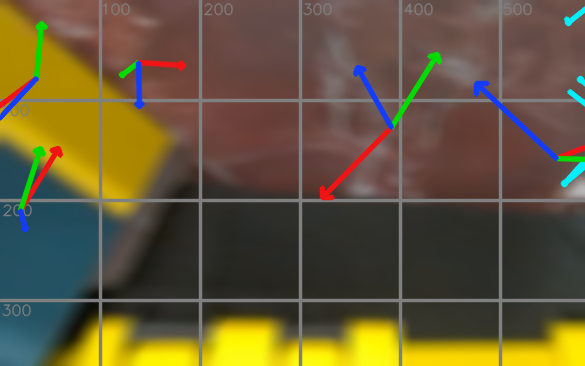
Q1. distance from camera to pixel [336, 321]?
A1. 189 mm

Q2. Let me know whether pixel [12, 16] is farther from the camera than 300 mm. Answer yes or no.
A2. No

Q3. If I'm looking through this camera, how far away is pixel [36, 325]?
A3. 171 mm

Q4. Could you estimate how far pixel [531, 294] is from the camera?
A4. 229 mm

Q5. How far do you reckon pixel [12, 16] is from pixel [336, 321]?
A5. 215 mm

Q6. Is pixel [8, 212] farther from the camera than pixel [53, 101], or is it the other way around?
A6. Pixel [53, 101]

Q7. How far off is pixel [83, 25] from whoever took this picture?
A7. 254 mm

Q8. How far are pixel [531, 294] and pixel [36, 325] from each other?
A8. 230 mm

